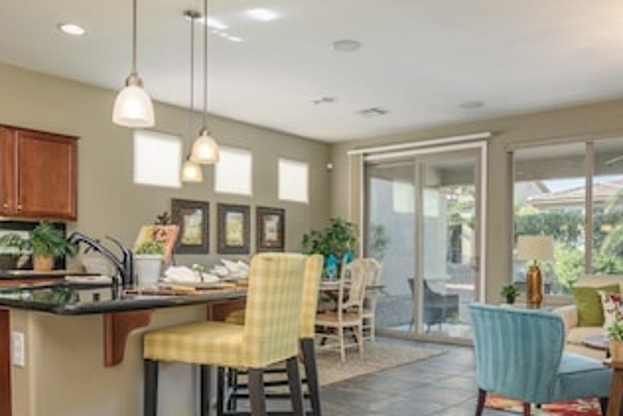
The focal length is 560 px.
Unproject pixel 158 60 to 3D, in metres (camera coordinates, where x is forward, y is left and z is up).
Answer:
(4.97, 1.32, 1.26)

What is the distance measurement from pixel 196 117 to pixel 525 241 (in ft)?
13.0

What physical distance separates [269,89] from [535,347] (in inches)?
146

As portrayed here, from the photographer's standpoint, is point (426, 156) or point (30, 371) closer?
point (30, 371)

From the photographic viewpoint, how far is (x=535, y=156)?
21.8ft

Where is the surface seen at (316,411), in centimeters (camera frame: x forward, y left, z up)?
(308, -3, -114)

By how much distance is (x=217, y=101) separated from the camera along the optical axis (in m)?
6.34

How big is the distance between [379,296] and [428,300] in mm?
693

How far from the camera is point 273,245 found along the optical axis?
7.55 metres

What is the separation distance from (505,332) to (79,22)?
3.63 metres

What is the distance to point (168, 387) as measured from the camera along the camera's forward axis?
101 inches

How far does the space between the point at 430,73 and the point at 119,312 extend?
4.05 metres

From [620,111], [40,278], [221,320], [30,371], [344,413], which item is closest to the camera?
[30,371]

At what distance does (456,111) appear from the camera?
6692 millimetres

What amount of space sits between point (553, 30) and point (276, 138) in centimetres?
423

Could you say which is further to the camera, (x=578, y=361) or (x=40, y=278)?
(x=40, y=278)

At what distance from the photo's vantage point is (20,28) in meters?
4.29

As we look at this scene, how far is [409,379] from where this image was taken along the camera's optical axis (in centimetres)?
498

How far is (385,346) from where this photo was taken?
676 cm

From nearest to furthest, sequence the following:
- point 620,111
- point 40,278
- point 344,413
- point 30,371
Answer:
point 30,371 → point 344,413 → point 40,278 → point 620,111

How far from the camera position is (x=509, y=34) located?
432cm

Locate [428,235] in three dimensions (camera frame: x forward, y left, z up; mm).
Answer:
(7567, -1590, -389)

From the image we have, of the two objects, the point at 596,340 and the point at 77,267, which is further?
the point at 77,267
